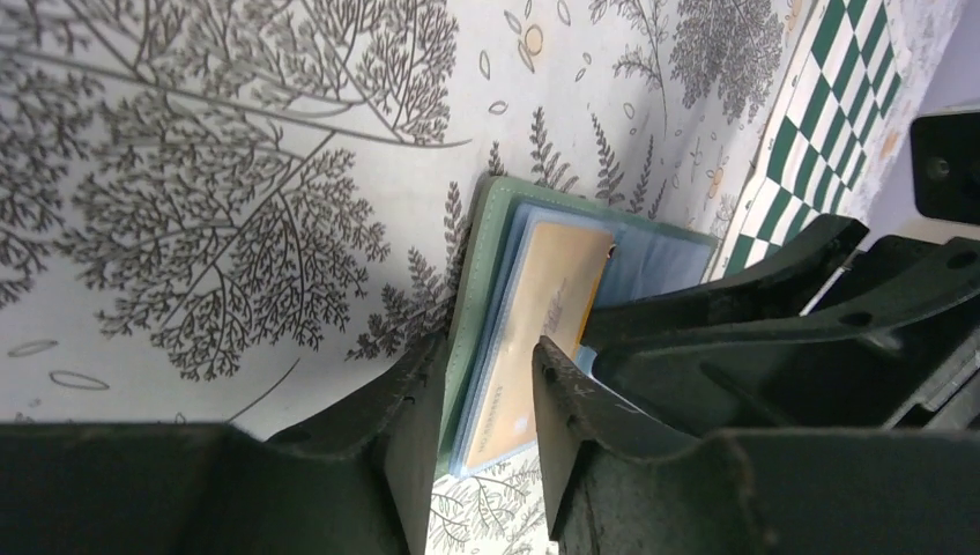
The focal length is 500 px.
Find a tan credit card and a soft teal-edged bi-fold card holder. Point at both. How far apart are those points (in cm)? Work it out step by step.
Tan credit card: pixel (566, 254), depth ≈ 17.0 cm
Soft teal-edged bi-fold card holder: pixel (658, 265), depth ≈ 22.9 cm
Difference in the image plane ≈ 5.1 cm
Depth difference = 22.9 − 17.0 = 5.9 cm
Straight-line distance = √(difference in the image plane² + depth difference²) = √(5.1² + 5.9²) = 7.8 cm
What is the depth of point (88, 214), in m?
0.082
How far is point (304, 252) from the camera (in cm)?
11.1
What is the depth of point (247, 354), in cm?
11.0
